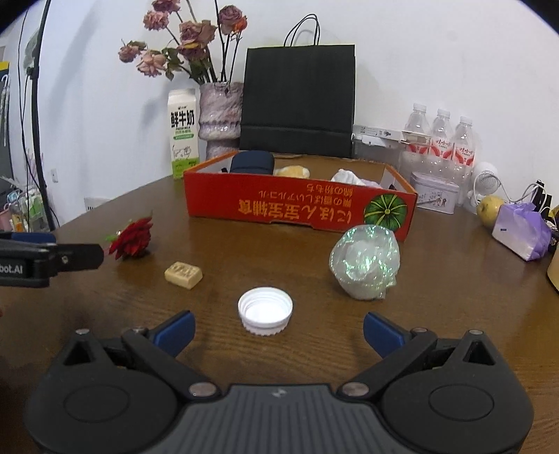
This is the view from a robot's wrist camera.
**Question:** State how much farther from the camera the red fabric rose at (133, 239) is than the white cap at (265, 311). Tell me briefly.
**Answer:** Depth difference is 6.8 centimeters.

**Question:** State how much farther from the camera the red cardboard box at (280, 206) is than point (94, 246). Tell me briefly.
**Answer:** Depth difference is 19.5 centimeters.

**Question:** State how much farther from the camera point (475, 171) is than the small beige block at (183, 274). Tell me briefly.
**Answer:** Depth difference is 23.8 centimeters.

**Question:** State how much farther from the camera point (302, 47) is than point (408, 314). Tell me briefly.
**Answer:** Depth difference is 22.3 centimeters.

**Question:** how far away is point (417, 171) from the camera in this shot
Tell me briefly.
**Answer:** About 52.4 centimeters from the camera.

**Question:** Please estimate how far the white cap at (265, 311) lies from the red fabric rose at (133, 239). Tell me briefly.
**Answer:** Straight line: 17.7 centimeters.

**Question:** Is point (302, 70) less than 29 centimeters away from where the picture was taken?
**Answer:** no

